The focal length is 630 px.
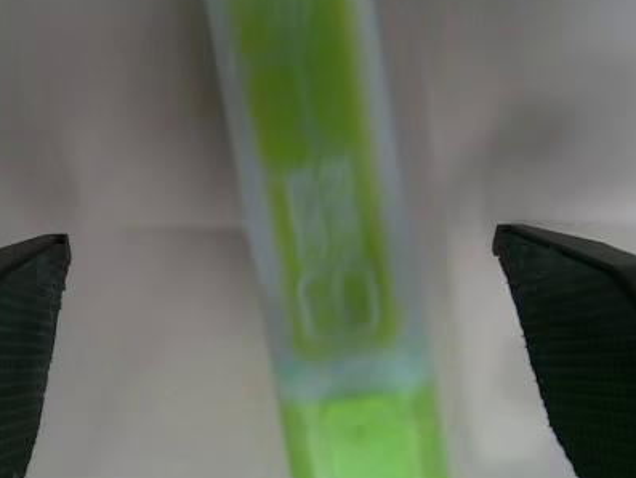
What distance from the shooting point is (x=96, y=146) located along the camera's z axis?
10.5 centimetres

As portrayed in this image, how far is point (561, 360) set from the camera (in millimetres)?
90

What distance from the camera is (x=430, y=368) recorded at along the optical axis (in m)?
0.105

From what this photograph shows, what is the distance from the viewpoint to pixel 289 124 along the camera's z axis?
90 millimetres

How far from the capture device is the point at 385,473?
0.103 meters

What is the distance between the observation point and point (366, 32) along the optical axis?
9.5cm

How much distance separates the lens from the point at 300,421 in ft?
0.330

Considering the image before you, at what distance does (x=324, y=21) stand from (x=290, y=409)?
0.059 metres

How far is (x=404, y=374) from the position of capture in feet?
0.328

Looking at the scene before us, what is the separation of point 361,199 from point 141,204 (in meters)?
0.040

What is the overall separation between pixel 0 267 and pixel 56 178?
3.6 cm

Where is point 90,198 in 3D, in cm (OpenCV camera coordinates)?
(-4.0, -0.7, 10.8)

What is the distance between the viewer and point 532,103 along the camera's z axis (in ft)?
0.347

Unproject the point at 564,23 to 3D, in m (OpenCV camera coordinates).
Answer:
(0.039, -0.034, 0.103)

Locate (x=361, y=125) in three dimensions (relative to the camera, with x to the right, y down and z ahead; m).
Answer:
(0.006, -0.017, 0.093)
